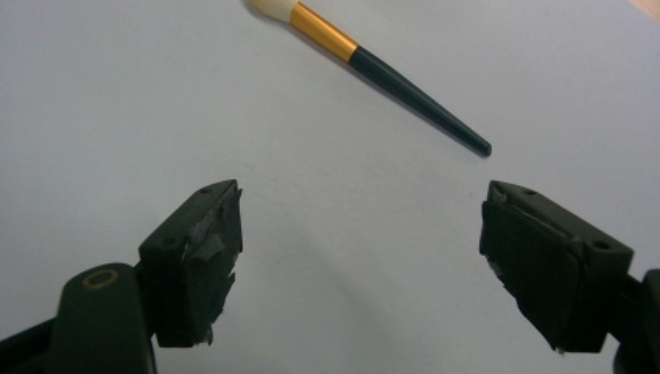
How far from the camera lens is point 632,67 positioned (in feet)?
0.892

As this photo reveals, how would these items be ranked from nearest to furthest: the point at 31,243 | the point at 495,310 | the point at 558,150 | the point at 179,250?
the point at 179,250
the point at 31,243
the point at 495,310
the point at 558,150

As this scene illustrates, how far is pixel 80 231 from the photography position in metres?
0.153

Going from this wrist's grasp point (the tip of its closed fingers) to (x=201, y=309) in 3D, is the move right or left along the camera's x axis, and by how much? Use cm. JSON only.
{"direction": "left", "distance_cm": 3.6}

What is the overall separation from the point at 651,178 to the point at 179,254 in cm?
30.1

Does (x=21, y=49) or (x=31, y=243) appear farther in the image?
(x=21, y=49)

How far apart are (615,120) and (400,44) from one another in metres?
0.168

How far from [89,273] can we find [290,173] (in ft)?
0.395

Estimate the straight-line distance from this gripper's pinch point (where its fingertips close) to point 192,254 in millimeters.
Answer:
57

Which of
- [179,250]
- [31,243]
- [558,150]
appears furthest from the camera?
[558,150]

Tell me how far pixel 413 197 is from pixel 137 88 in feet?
0.534

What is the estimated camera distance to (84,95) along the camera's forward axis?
176 mm

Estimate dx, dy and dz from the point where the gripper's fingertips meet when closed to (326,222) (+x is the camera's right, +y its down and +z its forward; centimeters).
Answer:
(-1.1, 1.2, 6.3)

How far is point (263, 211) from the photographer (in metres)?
0.172

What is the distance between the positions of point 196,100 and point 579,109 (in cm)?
26.0

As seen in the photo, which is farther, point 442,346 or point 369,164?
point 369,164

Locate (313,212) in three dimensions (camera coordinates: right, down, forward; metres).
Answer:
(-0.008, 0.014, 0.176)

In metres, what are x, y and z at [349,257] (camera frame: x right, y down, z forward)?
(0.010, 0.036, 0.171)

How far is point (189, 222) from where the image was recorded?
0.243 feet

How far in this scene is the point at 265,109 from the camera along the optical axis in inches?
7.57

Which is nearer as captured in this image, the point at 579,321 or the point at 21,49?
the point at 579,321

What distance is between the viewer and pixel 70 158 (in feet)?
0.537

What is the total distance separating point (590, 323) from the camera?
68mm

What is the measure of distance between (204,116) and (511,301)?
0.633 ft

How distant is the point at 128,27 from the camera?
0.195 meters

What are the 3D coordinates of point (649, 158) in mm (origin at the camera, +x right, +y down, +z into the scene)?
(227, -20, 238)

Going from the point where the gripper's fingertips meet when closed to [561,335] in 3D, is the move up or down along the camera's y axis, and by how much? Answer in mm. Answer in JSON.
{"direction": "down", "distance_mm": 24}
